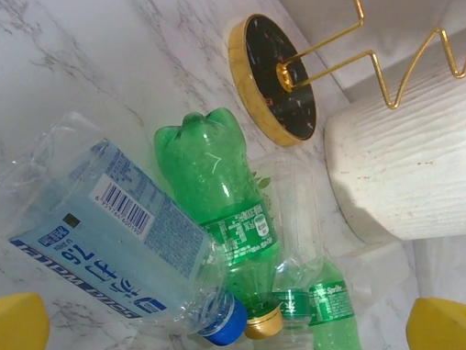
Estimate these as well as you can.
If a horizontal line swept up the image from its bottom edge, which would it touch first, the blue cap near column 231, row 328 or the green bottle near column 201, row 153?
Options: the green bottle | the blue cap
the blue cap
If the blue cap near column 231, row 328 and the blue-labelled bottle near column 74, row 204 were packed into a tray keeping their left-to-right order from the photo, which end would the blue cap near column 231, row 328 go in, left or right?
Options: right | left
right
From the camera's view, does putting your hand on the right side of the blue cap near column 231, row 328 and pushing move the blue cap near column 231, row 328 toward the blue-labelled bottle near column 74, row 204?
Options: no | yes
yes
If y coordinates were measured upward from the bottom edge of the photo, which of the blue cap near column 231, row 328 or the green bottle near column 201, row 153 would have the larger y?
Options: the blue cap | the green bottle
the green bottle
